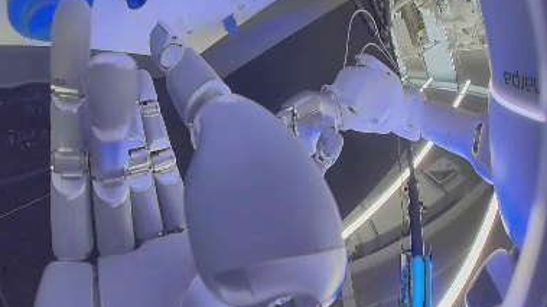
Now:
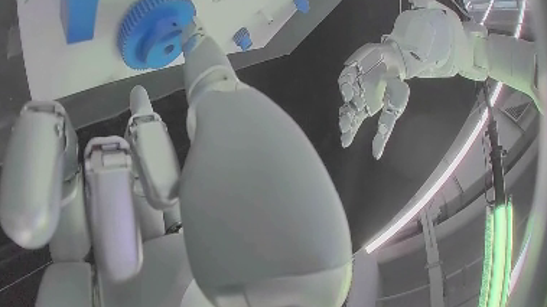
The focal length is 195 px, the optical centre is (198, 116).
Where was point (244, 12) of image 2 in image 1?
[159, 11]
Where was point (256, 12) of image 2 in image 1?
[175, 17]
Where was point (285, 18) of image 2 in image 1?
[212, 37]
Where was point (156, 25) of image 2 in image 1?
out of view
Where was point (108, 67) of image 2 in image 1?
out of view
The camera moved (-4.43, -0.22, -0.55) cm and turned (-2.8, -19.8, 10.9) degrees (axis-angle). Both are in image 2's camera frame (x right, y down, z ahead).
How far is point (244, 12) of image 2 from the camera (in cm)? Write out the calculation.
In image 1: (159, 11)
Lens distortion: too large to triangulate
Depth by eye ≈ 21.6 cm
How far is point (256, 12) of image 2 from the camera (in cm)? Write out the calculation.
In image 1: (175, 17)
Lens distortion: too large to triangulate
Depth by eye ≈ 23.4 cm
